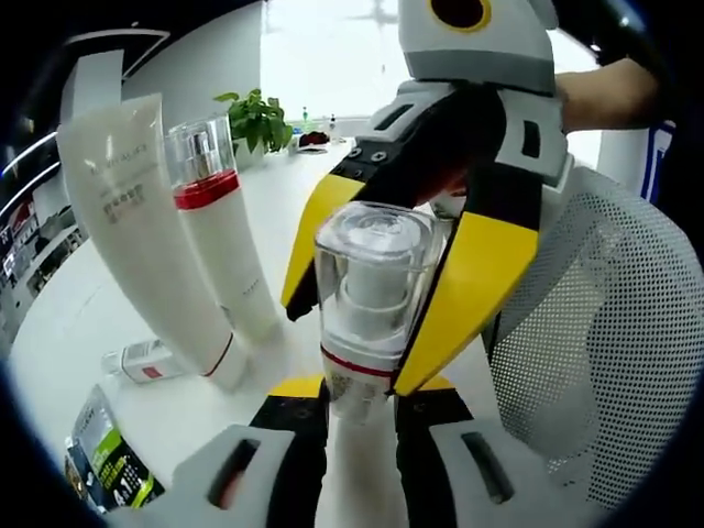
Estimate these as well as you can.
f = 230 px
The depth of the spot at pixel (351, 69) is 1669 mm.
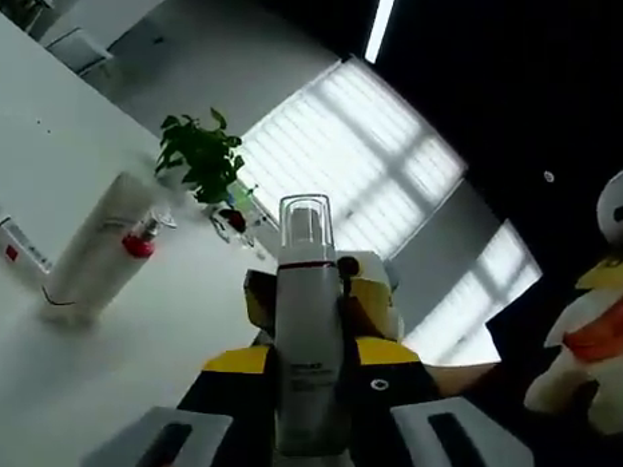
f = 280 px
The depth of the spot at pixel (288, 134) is 2594 mm.
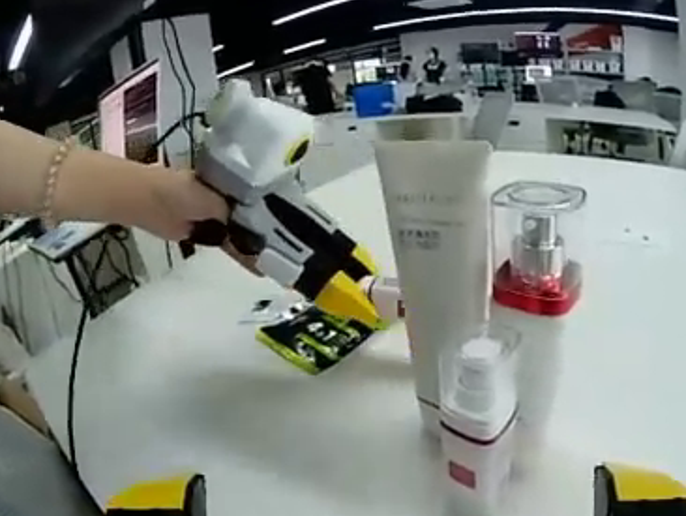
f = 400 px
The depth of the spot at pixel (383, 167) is 195 mm.
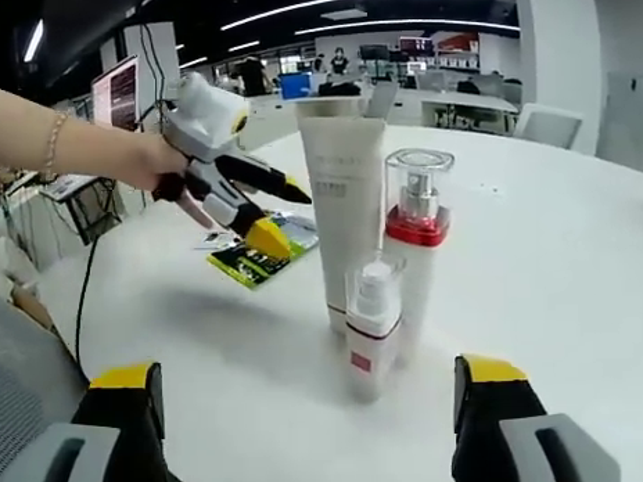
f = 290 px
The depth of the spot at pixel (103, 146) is 226 mm.
